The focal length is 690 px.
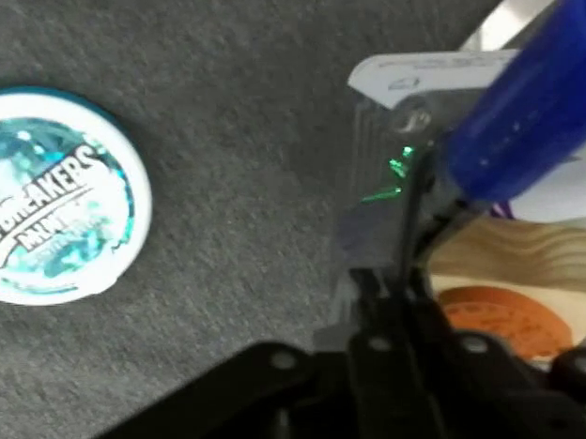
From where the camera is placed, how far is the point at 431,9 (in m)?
0.258

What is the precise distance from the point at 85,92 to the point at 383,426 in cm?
18.1

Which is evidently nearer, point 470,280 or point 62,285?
point 470,280

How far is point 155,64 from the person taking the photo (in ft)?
0.794

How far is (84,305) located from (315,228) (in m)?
0.100

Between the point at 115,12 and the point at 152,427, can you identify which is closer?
the point at 152,427

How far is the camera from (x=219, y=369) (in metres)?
0.116

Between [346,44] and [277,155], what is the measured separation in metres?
0.048

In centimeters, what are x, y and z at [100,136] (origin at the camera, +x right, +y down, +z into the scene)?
(-6.5, -2.8, 23.0)

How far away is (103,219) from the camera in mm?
242

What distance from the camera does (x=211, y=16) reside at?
240mm

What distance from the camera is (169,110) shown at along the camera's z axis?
0.248 meters

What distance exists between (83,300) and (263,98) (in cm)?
10.9

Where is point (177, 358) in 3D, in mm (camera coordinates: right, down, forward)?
(-51, 61, 299)

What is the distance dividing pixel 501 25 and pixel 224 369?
19.8 cm

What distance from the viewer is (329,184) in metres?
0.280

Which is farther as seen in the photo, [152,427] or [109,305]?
[109,305]

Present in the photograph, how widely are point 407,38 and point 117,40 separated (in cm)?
10.5

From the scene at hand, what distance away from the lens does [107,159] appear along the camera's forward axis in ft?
0.768

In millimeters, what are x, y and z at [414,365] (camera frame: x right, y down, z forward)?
(21, 26, 121)

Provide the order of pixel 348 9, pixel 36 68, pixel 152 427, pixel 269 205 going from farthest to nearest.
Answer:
pixel 269 205, pixel 348 9, pixel 36 68, pixel 152 427

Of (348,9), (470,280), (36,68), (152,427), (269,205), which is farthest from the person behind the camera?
(269,205)

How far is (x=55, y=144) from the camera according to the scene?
0.227 meters
